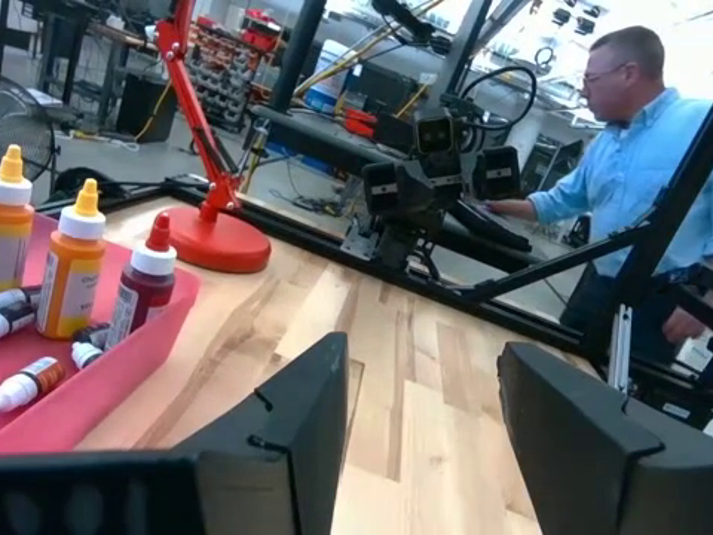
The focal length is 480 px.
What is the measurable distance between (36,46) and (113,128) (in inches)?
18.54

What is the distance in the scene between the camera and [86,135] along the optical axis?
2343 millimetres

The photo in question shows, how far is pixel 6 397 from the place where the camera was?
253 mm

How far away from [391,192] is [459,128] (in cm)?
11.1

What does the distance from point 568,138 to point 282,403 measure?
2967mm

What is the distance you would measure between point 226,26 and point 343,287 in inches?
117.44

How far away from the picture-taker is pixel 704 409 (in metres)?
0.624

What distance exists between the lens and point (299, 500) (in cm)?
6.5

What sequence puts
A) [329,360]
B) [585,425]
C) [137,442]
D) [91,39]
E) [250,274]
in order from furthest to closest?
[91,39] → [250,274] → [137,442] → [329,360] → [585,425]

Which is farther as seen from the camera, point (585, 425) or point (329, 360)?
point (329, 360)

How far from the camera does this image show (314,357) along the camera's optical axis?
9.1 cm

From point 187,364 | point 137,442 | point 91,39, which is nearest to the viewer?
point 137,442

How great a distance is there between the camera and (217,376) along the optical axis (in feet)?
1.086

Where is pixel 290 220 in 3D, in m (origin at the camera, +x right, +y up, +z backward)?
(-0.086, 0.062, -0.643)

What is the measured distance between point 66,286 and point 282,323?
0.163 meters

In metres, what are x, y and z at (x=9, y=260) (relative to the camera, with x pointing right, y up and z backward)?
(-0.222, 0.004, -0.320)

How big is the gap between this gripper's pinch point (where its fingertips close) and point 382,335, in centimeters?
34.8

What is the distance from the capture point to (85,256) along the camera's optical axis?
0.308 meters

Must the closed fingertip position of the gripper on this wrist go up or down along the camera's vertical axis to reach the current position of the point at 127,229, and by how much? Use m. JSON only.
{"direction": "up", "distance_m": 0.056}

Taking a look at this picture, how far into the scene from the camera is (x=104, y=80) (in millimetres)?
2739

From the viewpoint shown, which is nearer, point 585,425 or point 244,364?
point 585,425

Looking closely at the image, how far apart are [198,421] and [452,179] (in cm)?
40.0

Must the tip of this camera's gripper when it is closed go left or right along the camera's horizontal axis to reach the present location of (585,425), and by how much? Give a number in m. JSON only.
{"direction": "right", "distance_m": 0.017}

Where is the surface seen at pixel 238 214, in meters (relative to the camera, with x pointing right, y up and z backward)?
(-0.150, 0.067, -0.624)

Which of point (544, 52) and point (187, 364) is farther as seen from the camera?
point (544, 52)

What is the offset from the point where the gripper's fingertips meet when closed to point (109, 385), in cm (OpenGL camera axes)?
(-15.0, -4.3, -15.7)

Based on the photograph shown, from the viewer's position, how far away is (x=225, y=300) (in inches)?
16.32
